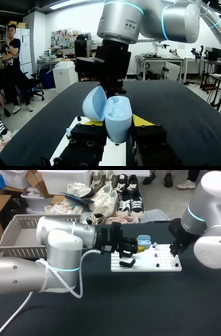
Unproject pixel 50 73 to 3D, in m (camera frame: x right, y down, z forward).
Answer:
(-1.710, -0.232, 2.674)

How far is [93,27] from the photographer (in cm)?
284.5

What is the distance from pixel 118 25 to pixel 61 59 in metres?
2.942

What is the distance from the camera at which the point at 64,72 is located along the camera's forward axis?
81.14 inches

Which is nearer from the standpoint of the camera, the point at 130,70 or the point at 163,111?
the point at 163,111

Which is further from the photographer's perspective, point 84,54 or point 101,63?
point 84,54

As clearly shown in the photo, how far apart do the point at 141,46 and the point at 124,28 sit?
290.8 centimetres

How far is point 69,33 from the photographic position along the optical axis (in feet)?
9.717

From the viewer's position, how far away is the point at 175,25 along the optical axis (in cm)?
17.5

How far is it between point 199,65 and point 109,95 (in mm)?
3928

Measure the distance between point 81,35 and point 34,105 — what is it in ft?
6.879

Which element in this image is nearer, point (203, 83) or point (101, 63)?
point (101, 63)

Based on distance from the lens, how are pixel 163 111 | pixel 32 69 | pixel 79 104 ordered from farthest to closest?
pixel 32 69, pixel 79 104, pixel 163 111

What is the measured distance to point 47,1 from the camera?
2175 millimetres

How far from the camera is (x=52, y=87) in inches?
107.79

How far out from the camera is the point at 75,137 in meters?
0.078

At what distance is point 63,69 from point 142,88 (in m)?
1.909

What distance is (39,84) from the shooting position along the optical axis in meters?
2.745

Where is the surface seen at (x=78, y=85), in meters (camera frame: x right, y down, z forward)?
(-0.196, 0.019, 0.637)

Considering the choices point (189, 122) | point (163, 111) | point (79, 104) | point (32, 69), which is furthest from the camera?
point (32, 69)

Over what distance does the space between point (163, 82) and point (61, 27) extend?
3.605 metres

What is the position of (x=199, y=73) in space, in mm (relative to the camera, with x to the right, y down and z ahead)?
(3044, -261, 2725)

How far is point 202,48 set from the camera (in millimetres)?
2033
